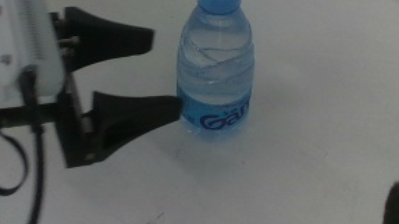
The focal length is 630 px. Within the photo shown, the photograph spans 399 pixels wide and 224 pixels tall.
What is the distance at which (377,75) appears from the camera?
0.618 meters

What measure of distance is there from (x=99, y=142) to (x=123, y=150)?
0.154 m

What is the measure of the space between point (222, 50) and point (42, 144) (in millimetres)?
151

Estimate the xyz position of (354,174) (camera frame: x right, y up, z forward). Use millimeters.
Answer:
(130, -52, 550)

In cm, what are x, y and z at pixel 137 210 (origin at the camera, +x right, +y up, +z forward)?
(-5.1, -8.0, 51.7)

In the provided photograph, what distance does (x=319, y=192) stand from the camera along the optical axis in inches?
21.16

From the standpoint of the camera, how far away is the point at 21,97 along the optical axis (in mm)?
380

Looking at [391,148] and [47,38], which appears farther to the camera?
[391,148]

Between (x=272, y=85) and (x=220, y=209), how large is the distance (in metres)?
0.143

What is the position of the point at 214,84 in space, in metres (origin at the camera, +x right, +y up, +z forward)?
(0.012, 0.022, 0.497)

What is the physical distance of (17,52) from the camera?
35.6cm

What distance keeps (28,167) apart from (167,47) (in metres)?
0.185

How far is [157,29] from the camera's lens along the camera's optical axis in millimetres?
642

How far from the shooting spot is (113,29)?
1.566 feet

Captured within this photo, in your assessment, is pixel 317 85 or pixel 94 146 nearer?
pixel 94 146

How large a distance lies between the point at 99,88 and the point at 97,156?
0.195 meters

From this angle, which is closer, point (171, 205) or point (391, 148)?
point (171, 205)

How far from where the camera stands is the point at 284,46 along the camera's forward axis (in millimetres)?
636

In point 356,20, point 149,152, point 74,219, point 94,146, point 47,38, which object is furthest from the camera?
point 356,20

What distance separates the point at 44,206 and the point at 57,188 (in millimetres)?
19

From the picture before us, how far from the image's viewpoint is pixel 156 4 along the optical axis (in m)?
0.664

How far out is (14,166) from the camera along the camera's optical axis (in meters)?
0.537

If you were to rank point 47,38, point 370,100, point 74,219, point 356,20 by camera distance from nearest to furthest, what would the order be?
point 47,38 → point 74,219 → point 370,100 → point 356,20
